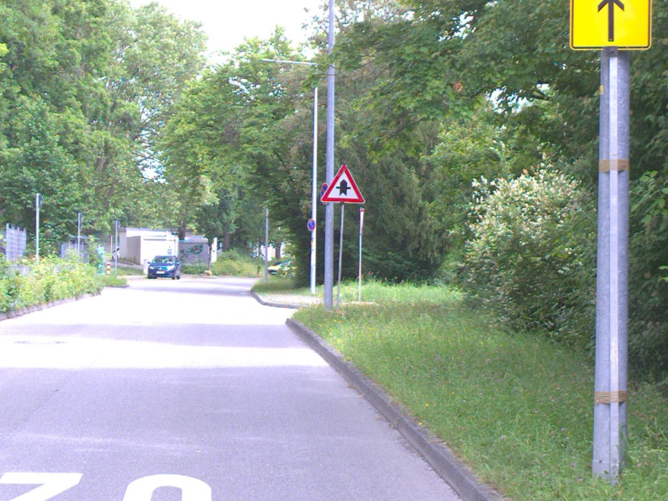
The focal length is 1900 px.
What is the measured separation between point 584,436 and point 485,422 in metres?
1.61

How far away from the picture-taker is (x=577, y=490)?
9.88m

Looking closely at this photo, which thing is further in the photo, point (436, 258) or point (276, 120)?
point (276, 120)

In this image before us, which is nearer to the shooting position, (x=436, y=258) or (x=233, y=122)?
(x=436, y=258)

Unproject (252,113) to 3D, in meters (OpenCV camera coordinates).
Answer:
(-3.40, -5.66, 79.27)

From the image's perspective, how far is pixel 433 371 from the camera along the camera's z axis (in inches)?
692

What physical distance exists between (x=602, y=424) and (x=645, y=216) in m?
3.12

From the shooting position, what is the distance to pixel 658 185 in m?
12.2

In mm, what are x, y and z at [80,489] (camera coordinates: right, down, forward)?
(-1525, 1423, 11359)

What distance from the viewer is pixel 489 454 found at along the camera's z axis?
11.7 meters

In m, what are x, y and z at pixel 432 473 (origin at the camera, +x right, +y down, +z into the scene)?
(0.64, 1.45, 12.47)

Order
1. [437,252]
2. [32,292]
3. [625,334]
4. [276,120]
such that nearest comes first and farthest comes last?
[625,334], [32,292], [437,252], [276,120]

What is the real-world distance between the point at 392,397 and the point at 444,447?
14.5 ft

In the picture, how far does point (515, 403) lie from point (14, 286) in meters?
23.3

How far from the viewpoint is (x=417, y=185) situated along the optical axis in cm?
6885

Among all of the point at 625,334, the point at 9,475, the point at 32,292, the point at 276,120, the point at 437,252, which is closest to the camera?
the point at 9,475

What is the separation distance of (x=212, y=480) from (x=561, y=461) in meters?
2.29

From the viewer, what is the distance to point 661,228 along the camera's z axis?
1420cm

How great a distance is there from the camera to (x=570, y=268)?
2332cm

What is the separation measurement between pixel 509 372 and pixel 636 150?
10.5 ft

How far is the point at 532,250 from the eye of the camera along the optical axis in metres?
23.4

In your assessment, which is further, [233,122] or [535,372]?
[233,122]

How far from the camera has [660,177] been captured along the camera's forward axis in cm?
1457
